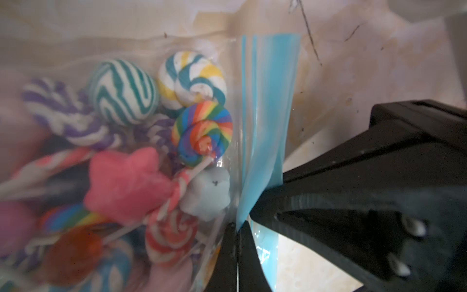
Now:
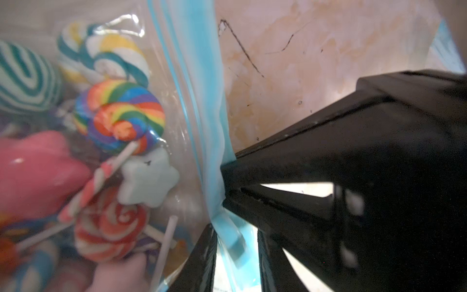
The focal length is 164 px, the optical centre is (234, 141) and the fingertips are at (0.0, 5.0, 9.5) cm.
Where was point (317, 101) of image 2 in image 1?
[365, 101]
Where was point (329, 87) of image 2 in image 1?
[380, 89]
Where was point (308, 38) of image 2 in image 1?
[372, 32]
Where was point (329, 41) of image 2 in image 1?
[391, 40]
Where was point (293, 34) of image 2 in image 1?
[359, 26]
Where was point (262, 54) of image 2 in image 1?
[325, 41]
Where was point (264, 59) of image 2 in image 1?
[326, 47]
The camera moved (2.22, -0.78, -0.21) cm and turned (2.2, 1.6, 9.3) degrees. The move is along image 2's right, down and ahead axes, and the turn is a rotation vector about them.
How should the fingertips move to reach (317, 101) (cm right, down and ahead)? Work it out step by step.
Same point in image 1: (365, 101)
Lens distortion: small
With the camera's turn undone = (365, 101) rotated by (-2.2, -1.6, -9.3) degrees = (349, 89)
Disparity in x = 349 - 317 = 32 px
Pixels from centre = 349 - 234 = 115 px
Depth = (focal length × move right - pixels from centre × move ahead) / disparity = (164 × 2.22 - 115 × (-0.21)) / 32 = (364.08 - (-24.15)) / 32 = 388.23 / 32 = 12.1 cm
Right of the camera ≈ 6.1 cm
Down from the camera ≈ -2.8 cm
From the fingertips = (right, down, depth) - fingertips = (6.1, -2.8, 12.1) - (0.0, 5.0, 9.5) = (6.1, -7.8, 2.6) cm
Between the fingers? no
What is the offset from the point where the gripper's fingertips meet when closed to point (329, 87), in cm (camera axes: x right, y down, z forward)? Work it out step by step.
Same point in image 1: (380, 89)
Lens distortion: small
With the camera's turn undone = (380, 89) rotated by (-2.2, -1.6, -9.3) degrees = (361, 75)
Disparity in x = 361 - 329 = 32 px
Pixels from centre = 361 - 234 = 127 px
Depth = (focal length × move right - pixels from centre × move ahead) / disparity = (164 × 2.22 - 127 × (-0.21)) / 32 = (364.08 - (-26.67)) / 32 = 390.75 / 32 = 12.2 cm
Right of the camera ≈ 7.1 cm
Down from the camera ≈ -3.8 cm
From the fingertips = (right, down, depth) - fingertips = (7.1, -3.8, 12.2) - (0.0, 5.0, 9.5) = (7.1, -8.8, 2.7) cm
Between the fingers? no
